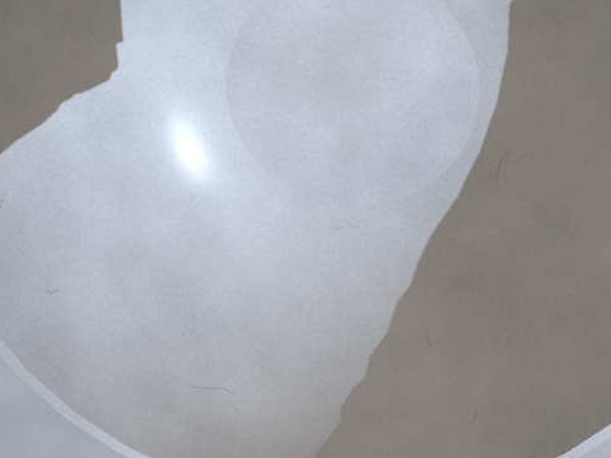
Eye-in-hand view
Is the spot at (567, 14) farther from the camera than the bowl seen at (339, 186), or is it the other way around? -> My answer is the bowl seen at (339, 186).
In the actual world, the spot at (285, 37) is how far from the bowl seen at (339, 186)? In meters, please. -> That's roughly 0.042 m.
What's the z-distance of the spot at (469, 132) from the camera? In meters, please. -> The depth is 0.223 m.
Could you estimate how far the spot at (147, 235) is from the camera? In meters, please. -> Maybe 0.229 m.
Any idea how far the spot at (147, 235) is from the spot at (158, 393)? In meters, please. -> They're about 0.039 m apart.
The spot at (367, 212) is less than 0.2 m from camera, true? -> no
